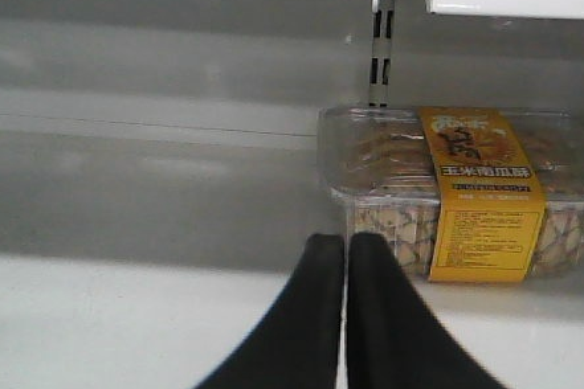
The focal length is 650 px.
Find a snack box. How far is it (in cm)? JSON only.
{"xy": [376, 166], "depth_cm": 49.8}
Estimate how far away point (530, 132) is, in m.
0.547
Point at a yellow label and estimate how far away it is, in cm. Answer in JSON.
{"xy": [490, 192], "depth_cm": 45.7}
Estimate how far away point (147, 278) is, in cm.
50.3
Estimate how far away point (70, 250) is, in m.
0.532
